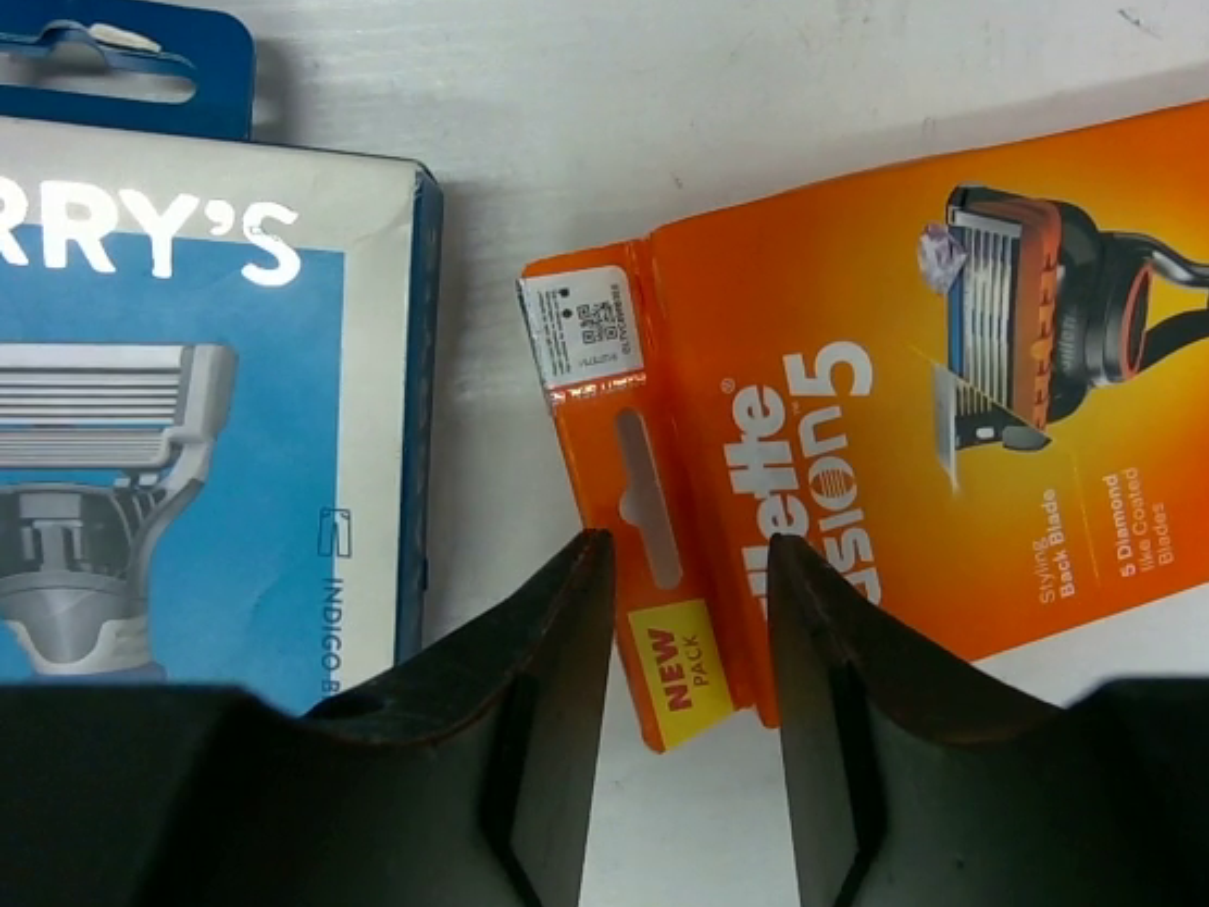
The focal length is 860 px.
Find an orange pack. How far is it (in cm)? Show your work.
Position in the image: (1060, 379)
Endpoints: (948, 157), (1081, 623)
Size in the image = √((1081 - 948)² + (623 - 157)²) = 485 px
Real size ≈ 9.8 cm
Distance = focal length × real size / size in the image = 860 × 9.8 / 485 = 17.4 cm
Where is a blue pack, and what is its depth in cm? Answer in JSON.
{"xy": [220, 296], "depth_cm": 13.3}
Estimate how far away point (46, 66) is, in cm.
13.6
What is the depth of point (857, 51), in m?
0.18
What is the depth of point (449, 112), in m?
0.17
